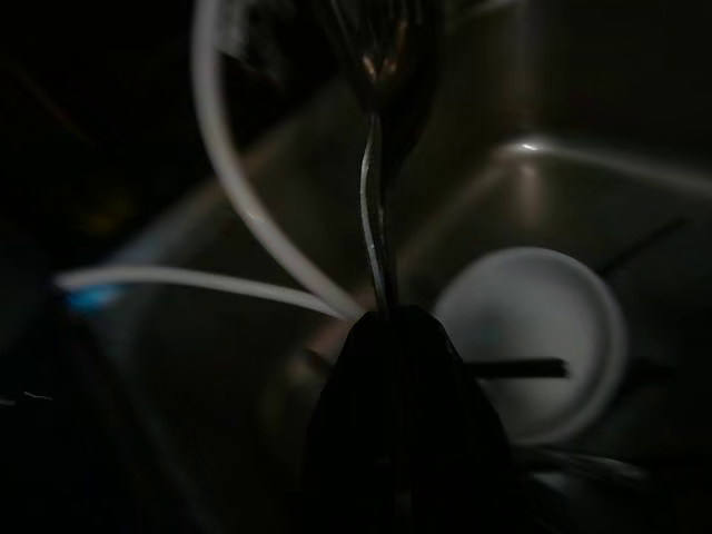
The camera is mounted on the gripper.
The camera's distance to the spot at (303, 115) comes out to 38.4 cm.
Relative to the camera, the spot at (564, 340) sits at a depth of 37.5 cm.
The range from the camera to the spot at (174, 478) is 22.4 cm.
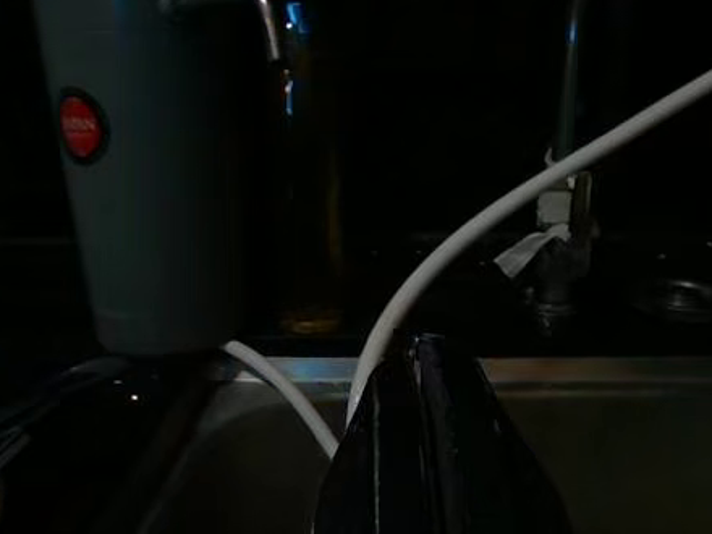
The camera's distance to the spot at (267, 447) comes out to 44.6 cm.
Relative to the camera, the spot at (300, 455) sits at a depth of 45.3 cm.
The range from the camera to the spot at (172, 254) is 43.3 cm.
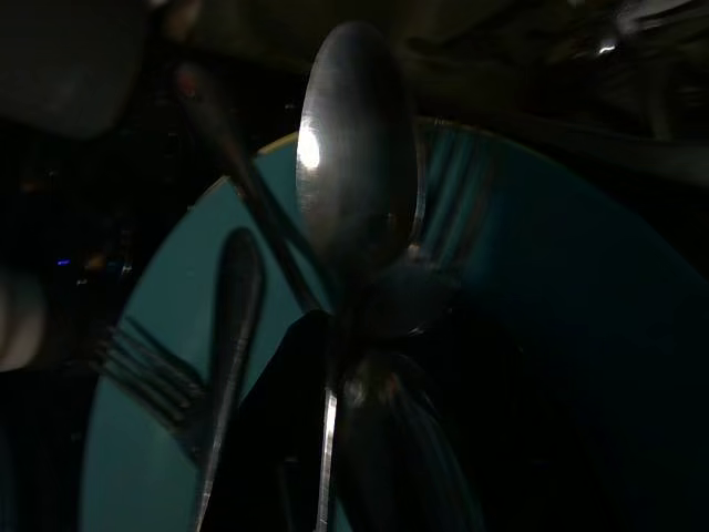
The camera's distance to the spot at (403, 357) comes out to 8.9 cm.
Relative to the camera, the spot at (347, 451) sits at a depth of 8.4 cm.
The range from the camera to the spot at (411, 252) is 9.9 cm.
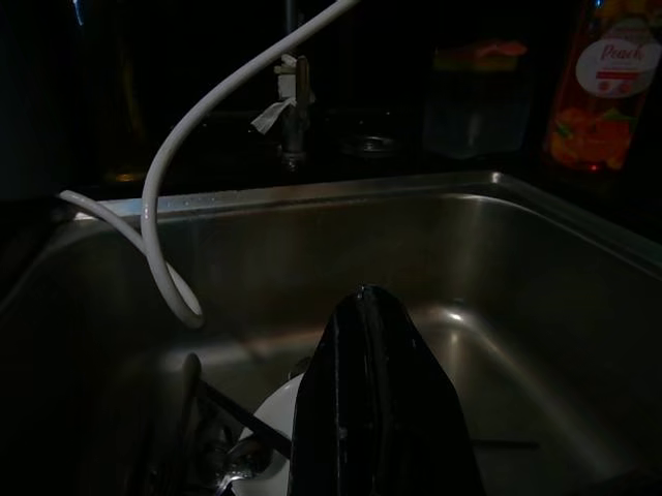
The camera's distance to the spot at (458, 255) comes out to 54.3 cm.
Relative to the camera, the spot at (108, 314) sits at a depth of 41.8 cm.
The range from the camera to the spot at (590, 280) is 40.5 cm.
